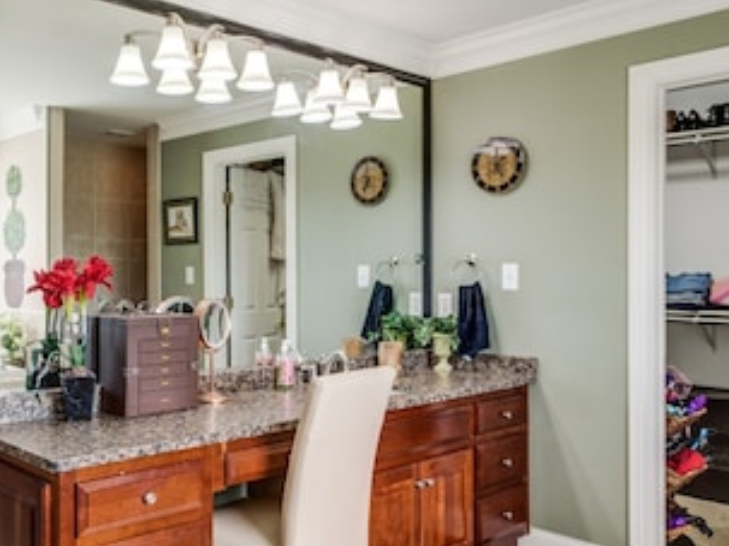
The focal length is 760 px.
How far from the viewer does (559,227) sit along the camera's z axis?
11.5 feet

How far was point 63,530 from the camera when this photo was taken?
1771mm

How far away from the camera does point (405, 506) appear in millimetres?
2865

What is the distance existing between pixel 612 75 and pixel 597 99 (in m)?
0.11

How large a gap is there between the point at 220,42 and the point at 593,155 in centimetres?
173

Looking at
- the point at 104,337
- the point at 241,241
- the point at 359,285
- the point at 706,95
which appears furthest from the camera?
the point at 706,95

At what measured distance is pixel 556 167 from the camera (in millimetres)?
3528

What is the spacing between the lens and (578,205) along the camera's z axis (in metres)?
3.47

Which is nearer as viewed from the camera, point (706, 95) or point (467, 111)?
point (467, 111)

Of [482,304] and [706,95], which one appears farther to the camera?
[706,95]

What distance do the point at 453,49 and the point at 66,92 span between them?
78.5 inches

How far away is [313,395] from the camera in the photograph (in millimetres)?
2181

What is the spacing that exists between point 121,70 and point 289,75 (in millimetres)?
876

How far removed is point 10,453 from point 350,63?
227 cm

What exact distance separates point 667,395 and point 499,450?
74 centimetres

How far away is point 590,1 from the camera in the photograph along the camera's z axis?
3321 millimetres

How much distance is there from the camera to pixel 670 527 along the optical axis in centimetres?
352

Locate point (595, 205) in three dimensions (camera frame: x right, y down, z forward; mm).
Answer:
(930, -280, 3424)

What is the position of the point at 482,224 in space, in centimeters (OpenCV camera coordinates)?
(52, -22, 373)

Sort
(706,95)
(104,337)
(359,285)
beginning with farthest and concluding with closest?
(706,95), (359,285), (104,337)

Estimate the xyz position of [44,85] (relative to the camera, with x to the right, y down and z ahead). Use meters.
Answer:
(-1.05, -0.62, 2.35)

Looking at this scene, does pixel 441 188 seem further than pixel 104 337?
Yes

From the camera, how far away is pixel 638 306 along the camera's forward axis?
10.9 ft
